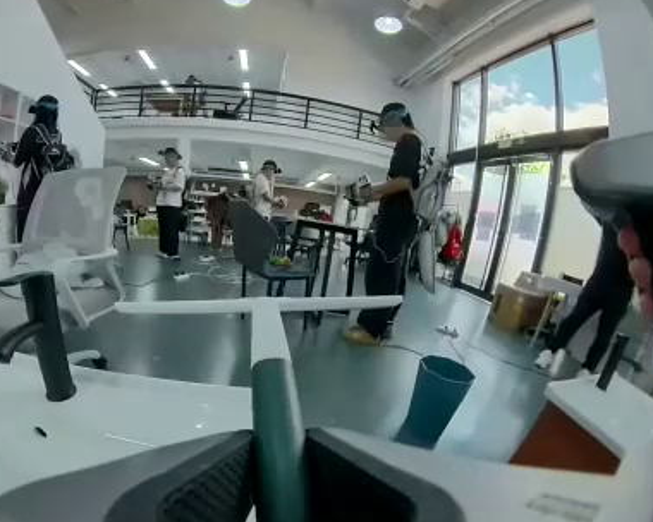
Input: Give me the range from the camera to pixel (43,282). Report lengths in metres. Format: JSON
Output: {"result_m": 0.185}
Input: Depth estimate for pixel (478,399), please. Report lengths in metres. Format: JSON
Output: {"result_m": 1.246}
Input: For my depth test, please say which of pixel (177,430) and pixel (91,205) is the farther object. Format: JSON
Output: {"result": "pixel (91,205)"}
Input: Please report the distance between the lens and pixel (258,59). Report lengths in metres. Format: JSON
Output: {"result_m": 5.636}
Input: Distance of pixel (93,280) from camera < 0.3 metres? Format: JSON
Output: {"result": false}
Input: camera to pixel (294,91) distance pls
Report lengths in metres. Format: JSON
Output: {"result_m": 5.563}
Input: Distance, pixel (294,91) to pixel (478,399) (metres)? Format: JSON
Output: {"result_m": 6.507}
